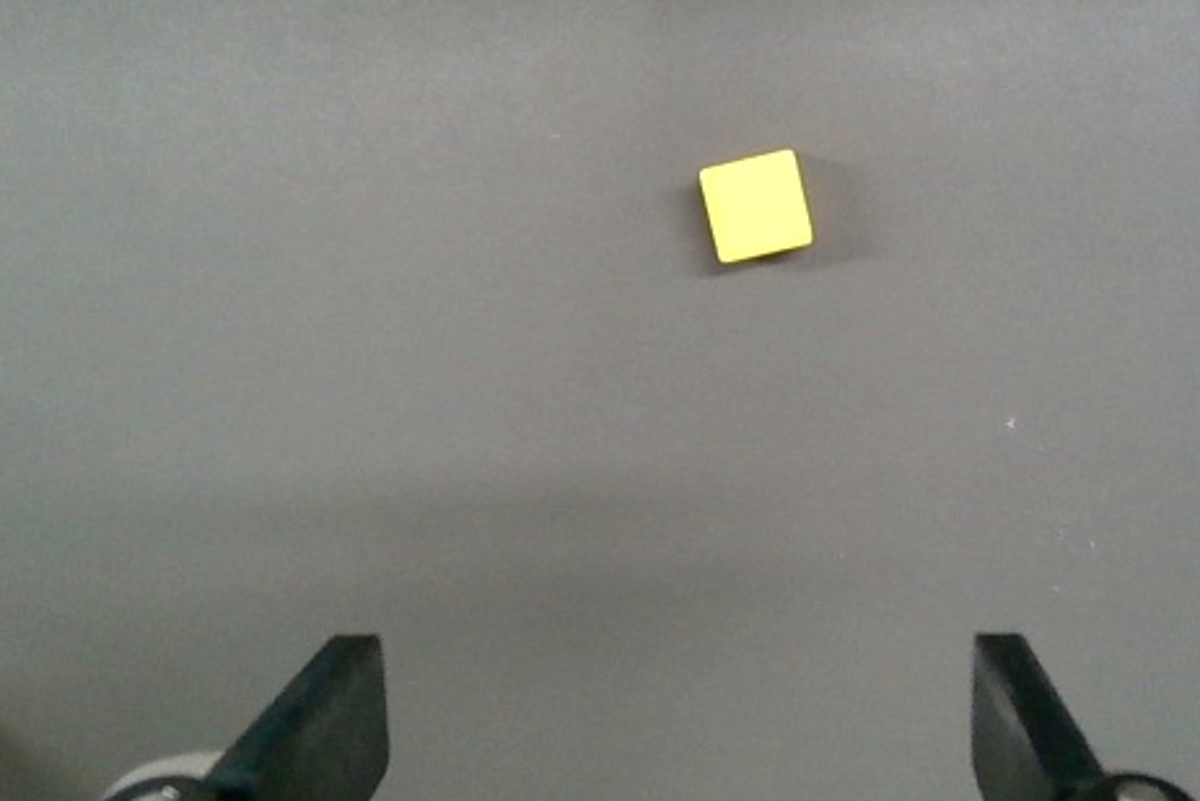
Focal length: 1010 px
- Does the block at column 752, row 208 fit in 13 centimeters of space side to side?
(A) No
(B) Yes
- (B)
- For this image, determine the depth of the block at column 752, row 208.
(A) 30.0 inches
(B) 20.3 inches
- (B)
